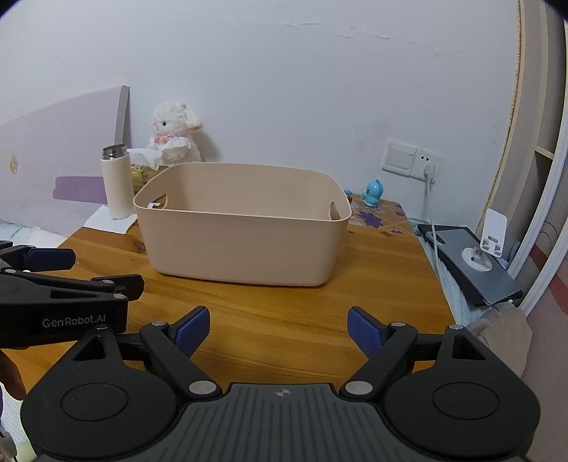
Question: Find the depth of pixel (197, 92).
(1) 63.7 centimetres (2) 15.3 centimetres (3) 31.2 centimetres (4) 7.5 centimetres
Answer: 1

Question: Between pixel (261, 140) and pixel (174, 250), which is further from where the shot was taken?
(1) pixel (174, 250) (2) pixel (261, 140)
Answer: 2

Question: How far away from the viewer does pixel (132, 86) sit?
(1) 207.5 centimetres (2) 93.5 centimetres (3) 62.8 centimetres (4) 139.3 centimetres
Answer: 3

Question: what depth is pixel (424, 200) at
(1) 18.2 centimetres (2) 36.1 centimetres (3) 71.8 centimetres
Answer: 3

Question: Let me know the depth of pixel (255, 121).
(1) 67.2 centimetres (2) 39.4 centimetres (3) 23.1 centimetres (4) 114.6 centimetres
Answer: 1

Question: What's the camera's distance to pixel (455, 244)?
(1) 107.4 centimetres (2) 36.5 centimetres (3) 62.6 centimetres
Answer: 3

